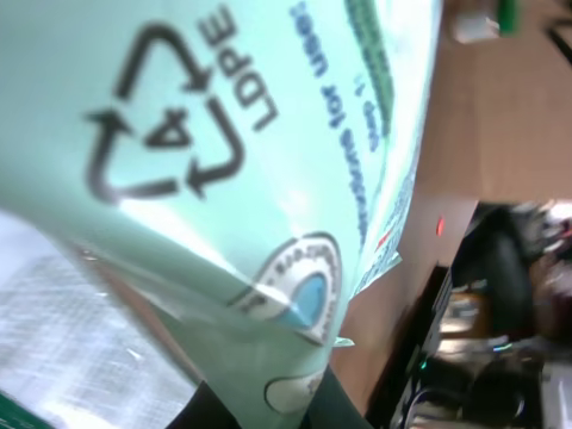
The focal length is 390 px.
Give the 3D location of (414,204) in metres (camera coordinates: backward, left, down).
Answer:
(-0.572, -0.185, -0.015)

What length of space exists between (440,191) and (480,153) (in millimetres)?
170

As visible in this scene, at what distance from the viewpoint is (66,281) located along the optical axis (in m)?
0.198

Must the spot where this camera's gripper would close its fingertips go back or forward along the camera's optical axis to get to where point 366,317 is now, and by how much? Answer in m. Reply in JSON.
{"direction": "forward", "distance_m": 0.352}

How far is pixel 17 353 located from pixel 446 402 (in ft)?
1.632

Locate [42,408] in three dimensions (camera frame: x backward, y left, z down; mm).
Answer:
(-184, 121, 96)

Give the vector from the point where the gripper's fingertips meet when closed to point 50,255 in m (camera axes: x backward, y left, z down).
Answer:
(-0.099, 0.116, -0.012)

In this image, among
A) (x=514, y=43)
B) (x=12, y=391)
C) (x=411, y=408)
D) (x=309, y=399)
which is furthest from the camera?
(x=514, y=43)

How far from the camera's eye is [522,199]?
0.782 metres

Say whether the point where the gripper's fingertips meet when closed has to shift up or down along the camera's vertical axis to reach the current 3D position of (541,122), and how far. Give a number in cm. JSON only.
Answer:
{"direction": "up", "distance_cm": 19.3}

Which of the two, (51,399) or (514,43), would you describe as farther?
(514,43)

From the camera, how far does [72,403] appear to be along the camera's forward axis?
195 millimetres

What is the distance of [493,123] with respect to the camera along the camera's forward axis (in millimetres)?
719

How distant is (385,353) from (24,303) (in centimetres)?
41.2

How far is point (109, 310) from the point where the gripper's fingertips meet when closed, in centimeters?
15.5

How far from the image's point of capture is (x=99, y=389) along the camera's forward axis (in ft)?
0.681

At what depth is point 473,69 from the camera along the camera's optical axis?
26.90 inches

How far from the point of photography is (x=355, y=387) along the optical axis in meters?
0.419

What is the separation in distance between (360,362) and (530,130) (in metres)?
0.542

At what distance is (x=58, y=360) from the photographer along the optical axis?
192mm

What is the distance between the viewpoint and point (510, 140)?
2.376ft

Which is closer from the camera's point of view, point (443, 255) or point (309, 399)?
point (309, 399)

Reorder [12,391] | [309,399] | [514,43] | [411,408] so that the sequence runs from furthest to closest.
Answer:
[514,43], [411,408], [12,391], [309,399]

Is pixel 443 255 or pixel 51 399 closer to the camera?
pixel 51 399

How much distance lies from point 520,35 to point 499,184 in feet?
0.914

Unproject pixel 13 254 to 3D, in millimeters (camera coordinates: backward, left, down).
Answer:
(-180, 133, 19)

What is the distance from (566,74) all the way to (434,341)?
0.472m
